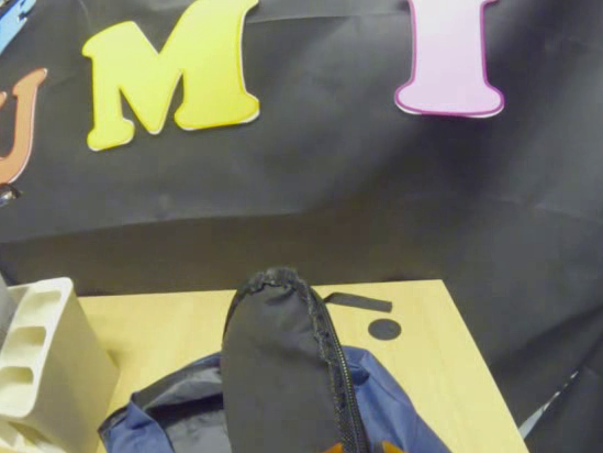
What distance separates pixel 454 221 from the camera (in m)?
0.614

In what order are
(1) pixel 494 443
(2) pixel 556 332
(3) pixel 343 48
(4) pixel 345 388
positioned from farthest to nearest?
(2) pixel 556 332
(3) pixel 343 48
(1) pixel 494 443
(4) pixel 345 388

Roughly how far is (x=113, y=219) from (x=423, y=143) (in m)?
0.599

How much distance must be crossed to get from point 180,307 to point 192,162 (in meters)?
0.325

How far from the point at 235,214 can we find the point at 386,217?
0.265 meters

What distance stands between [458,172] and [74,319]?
647 millimetres

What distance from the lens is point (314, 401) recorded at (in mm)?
138

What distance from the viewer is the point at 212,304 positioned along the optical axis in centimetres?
70.1

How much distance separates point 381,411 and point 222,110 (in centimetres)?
56.2

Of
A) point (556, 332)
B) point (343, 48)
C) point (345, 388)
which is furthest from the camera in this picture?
point (556, 332)

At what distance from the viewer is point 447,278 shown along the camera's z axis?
26.87 inches

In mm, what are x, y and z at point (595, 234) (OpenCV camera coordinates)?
(546, -26, 527)

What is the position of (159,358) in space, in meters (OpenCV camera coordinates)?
(-0.255, 0.239, 0.557)

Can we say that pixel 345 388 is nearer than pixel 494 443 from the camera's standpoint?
Yes

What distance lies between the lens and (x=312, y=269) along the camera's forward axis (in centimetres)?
70.8

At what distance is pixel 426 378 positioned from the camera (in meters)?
0.462

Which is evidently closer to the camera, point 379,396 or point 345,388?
point 345,388

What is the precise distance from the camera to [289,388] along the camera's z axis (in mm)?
152

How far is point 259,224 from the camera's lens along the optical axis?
65.6cm

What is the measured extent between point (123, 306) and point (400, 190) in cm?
63.1

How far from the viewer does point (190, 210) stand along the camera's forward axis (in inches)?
25.80

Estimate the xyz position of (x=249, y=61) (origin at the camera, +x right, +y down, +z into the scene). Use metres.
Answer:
(-0.094, -0.315, 0.537)

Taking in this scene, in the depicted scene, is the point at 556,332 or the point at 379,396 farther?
the point at 556,332
